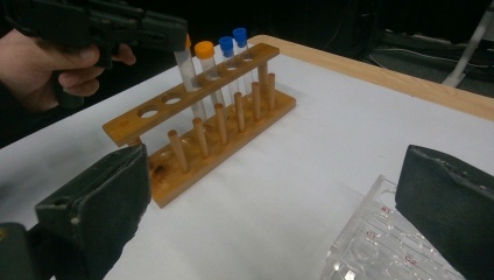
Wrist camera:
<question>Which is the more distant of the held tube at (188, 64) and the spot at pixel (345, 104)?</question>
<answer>The more distant is the spot at pixel (345, 104).</answer>
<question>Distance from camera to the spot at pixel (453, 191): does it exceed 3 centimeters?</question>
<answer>yep</answer>
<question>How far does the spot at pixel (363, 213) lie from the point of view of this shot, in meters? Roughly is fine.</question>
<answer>It's roughly 0.18 meters from the lens.</answer>
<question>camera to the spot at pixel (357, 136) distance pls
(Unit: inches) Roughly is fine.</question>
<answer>Estimated at 13 inches.</answer>
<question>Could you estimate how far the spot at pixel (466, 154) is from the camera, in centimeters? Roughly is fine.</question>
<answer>I'd say 30 centimeters.</answer>
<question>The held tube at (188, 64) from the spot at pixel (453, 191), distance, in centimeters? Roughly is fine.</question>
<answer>Around 25 centimeters.</answer>
